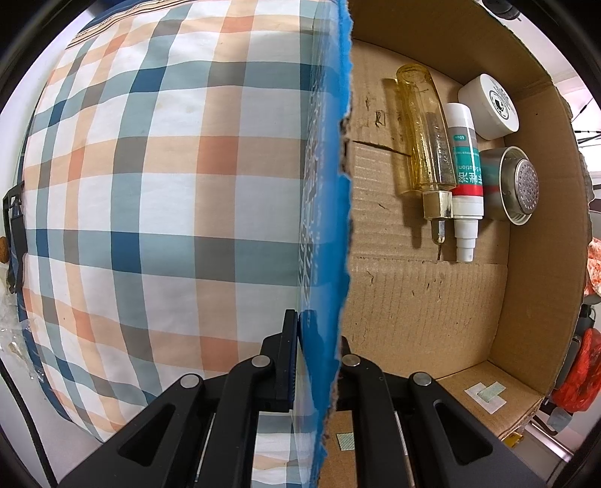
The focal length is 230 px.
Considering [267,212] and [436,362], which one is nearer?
[267,212]

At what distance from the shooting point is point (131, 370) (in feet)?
0.497

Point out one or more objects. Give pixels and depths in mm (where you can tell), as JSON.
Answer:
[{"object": "white round jar", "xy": [490, 107]}, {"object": "cardboard box", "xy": [425, 300], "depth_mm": 175}, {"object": "metal can", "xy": [518, 186]}, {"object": "white tube", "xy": [466, 176], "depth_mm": 143}, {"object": "plaid cloth", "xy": [150, 188], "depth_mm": 139}, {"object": "clear yellow bottle", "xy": [423, 139]}]

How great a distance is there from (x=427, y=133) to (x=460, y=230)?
0.083m

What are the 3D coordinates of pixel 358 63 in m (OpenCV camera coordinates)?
(0.050, -0.168, 0.146)

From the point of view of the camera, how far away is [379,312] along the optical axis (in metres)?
0.170

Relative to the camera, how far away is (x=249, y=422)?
0.051 meters

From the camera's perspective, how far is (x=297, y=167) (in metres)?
0.152

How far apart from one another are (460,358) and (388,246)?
0.163m

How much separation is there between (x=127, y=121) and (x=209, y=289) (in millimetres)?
161

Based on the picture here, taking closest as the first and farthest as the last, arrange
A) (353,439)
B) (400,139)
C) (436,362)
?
1. (353,439)
2. (400,139)
3. (436,362)

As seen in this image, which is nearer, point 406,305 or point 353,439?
point 353,439

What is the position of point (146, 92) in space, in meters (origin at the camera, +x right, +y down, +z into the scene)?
(-0.134, -0.139, 0.126)

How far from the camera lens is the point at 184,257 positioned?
0.149 meters

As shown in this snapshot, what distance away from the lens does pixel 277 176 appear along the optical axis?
0.497 ft

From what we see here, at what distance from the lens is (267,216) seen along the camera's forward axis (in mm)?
154

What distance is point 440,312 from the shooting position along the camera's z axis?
17.9 centimetres

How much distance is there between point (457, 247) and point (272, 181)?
6.35 inches
